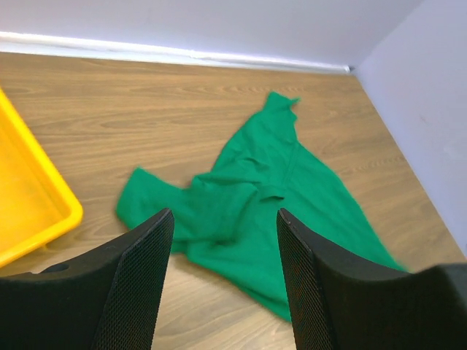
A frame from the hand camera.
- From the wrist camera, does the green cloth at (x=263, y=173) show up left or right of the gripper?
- right
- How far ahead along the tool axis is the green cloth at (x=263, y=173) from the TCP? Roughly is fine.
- 26 centimetres
